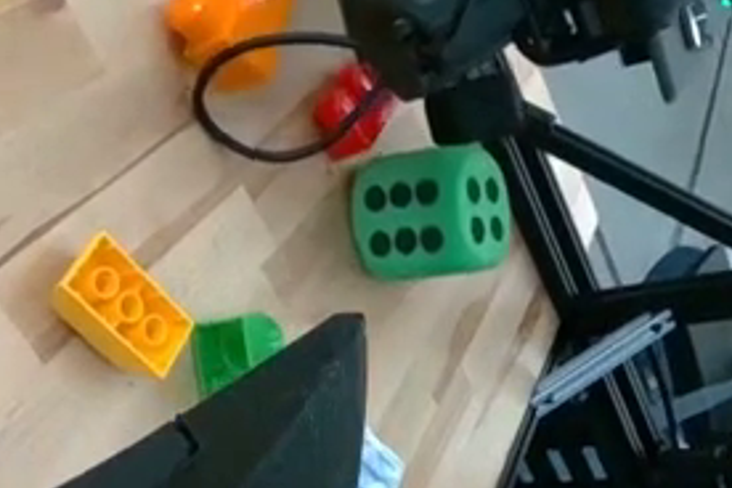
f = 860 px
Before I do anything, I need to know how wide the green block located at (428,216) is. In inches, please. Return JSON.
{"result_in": 4.1}
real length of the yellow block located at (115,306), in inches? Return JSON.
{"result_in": 2.4}
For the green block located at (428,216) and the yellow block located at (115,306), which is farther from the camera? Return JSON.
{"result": "green block"}
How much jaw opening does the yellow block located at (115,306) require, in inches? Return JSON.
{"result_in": 1.4}
